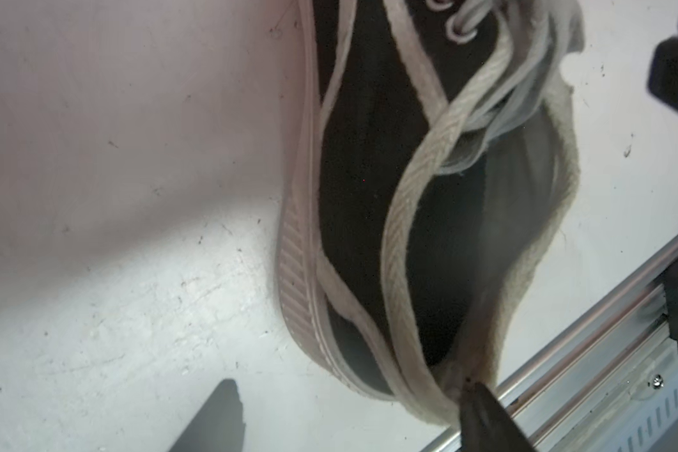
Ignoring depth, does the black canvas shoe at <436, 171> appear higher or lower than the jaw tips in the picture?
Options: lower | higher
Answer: higher
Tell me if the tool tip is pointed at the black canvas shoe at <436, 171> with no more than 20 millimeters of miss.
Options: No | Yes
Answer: No
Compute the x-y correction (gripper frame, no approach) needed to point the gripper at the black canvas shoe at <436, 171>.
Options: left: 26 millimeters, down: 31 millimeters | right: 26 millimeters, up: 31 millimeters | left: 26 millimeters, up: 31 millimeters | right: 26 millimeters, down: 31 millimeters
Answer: right: 26 millimeters, up: 31 millimeters
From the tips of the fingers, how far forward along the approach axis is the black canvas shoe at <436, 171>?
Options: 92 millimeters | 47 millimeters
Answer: 47 millimeters
